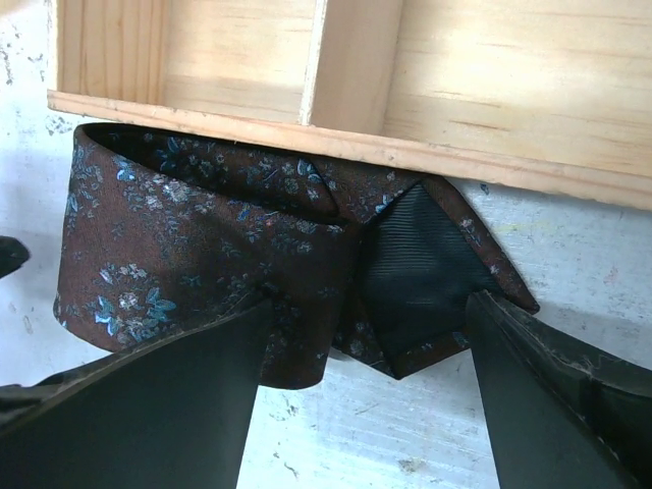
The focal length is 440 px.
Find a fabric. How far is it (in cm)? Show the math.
Position in the image: (208, 219)
Opposite edges: (63, 233), (536, 310)
Apparent span = sqrt((536 - 63)^2 + (310 - 233)^2) = 479 px
True span ≈ 16.1 cm
Depth = focal length * true span / apparent span = 440 * 16.1 / 479 = 14.8 cm
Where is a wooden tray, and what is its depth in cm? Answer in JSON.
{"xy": [628, 102], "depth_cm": 12.6}
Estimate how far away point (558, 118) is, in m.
0.13
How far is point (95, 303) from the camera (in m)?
0.15
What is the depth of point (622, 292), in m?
0.14
